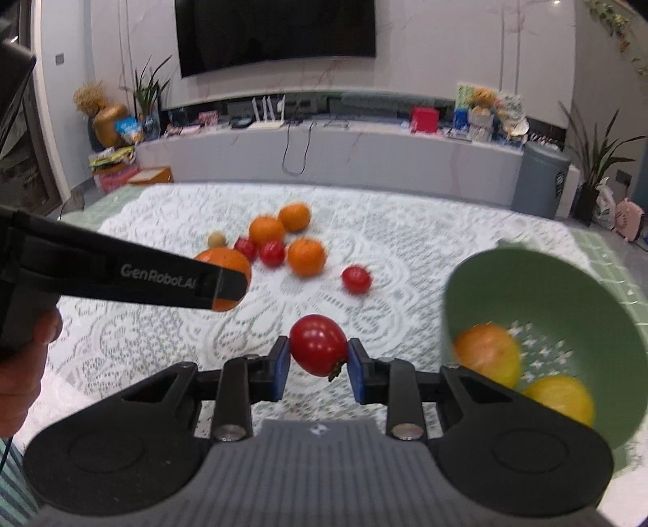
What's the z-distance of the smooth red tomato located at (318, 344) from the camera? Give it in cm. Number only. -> 13.1
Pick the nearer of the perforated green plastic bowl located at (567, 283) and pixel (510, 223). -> perforated green plastic bowl located at (567, 283)
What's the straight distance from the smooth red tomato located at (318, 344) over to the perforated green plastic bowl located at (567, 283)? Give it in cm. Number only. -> 25.7
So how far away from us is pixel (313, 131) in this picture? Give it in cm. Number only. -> 146.6
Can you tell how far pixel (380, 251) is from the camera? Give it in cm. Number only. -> 38.4
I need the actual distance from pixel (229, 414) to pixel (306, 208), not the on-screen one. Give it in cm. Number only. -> 36.9
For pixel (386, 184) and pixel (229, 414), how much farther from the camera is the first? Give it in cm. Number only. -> 148.5
